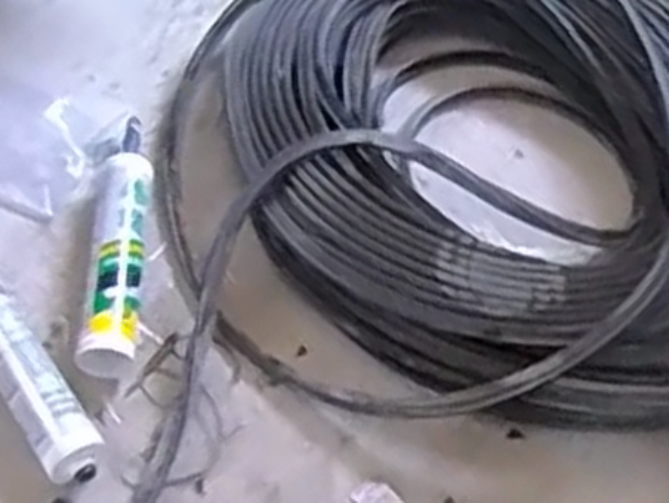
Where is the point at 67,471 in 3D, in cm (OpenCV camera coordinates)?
(-20.8, 17.1, 87.5)

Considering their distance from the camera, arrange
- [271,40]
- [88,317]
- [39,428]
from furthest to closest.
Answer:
[271,40] → [88,317] → [39,428]

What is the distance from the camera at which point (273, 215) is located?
1018mm

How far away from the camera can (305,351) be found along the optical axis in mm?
1012

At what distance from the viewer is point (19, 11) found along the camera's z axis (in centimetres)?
124.0

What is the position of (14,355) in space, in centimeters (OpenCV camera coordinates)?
(-26.2, 8.5, 91.4)

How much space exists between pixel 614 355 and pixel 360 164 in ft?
0.893

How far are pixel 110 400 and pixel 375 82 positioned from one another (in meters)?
0.453

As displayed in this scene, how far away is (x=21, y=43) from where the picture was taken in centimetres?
120.3

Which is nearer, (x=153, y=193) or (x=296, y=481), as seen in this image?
(x=296, y=481)

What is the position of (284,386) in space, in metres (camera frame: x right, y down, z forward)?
(-0.043, 0.118, 0.985)

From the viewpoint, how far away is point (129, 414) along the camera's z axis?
955 mm

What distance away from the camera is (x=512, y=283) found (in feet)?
3.175

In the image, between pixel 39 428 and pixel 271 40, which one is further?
pixel 271 40

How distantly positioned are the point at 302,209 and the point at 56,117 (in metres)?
0.284

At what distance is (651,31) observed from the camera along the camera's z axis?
120.3cm

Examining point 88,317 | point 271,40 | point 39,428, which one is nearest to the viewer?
point 39,428

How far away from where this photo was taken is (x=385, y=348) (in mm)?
1011

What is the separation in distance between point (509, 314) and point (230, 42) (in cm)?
43.8

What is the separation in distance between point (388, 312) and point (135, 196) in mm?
262

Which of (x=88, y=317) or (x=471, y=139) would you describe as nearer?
(x=88, y=317)

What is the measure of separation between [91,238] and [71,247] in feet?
0.106

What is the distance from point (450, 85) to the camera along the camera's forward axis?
4.008ft
